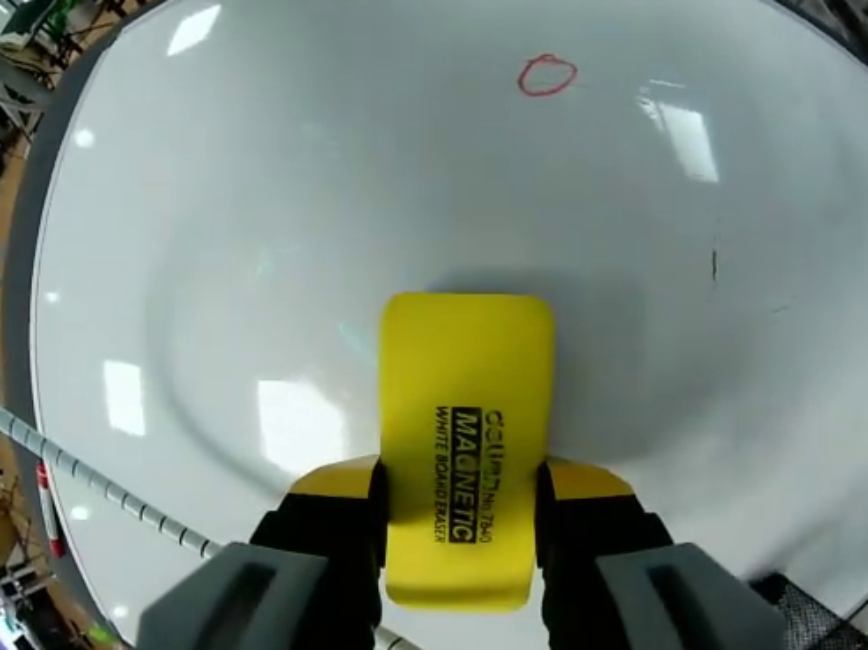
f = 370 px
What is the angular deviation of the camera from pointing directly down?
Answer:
6 degrees.
